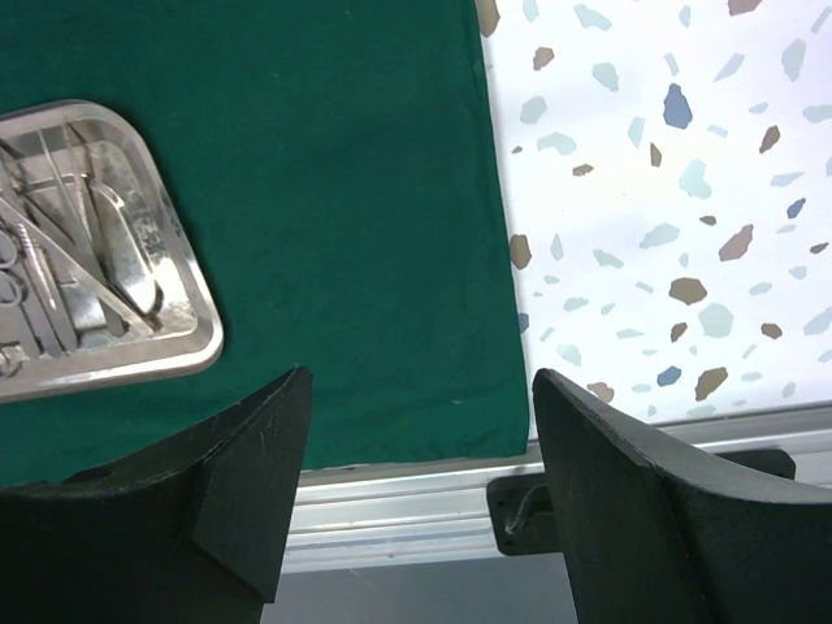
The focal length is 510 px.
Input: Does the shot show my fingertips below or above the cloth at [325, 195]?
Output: below
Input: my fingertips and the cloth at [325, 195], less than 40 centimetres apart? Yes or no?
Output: yes
